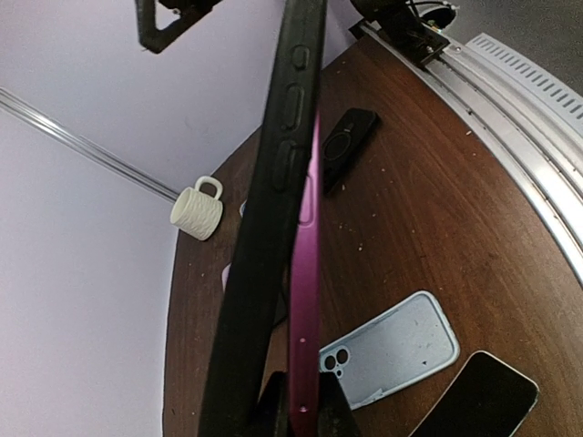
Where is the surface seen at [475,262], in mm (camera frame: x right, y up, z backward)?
(162, -32, -249)

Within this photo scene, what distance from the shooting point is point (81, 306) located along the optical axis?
1.762ft

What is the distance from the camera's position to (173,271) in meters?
0.745

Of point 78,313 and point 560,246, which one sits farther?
point 78,313

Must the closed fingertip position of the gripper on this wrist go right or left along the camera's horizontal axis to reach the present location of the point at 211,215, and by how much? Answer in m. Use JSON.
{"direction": "left", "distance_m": 0.188}

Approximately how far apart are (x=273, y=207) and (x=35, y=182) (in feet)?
2.768

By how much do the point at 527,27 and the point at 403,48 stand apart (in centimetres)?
21.2

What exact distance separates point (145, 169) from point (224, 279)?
0.536 meters

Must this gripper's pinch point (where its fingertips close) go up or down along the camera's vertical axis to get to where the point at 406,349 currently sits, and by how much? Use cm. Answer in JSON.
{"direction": "down", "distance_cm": 6.0}

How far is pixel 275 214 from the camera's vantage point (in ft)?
0.209

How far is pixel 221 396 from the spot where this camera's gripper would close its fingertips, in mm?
41

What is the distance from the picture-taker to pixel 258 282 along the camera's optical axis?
0.063 metres

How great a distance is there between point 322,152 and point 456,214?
24.4cm

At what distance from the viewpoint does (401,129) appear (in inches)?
15.21

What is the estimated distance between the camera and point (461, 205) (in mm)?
283

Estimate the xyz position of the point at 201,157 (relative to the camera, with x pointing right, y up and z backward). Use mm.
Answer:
(-286, 207, -851)

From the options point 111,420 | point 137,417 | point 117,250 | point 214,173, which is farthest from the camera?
point 214,173

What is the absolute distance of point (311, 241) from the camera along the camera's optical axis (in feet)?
0.232

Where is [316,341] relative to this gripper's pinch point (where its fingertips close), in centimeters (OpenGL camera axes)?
(0.3, 2.6, 2.5)

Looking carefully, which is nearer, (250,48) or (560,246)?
(560,246)

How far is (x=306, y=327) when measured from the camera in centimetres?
6.8

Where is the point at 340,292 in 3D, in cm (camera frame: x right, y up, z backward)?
(4.7, -7.5, -34.9)

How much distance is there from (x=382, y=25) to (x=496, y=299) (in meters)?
0.441

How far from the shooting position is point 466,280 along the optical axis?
9.81 inches

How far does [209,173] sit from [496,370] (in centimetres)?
87.8

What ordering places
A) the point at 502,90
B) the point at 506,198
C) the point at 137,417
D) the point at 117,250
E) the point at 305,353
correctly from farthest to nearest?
1. the point at 117,250
2. the point at 137,417
3. the point at 502,90
4. the point at 506,198
5. the point at 305,353
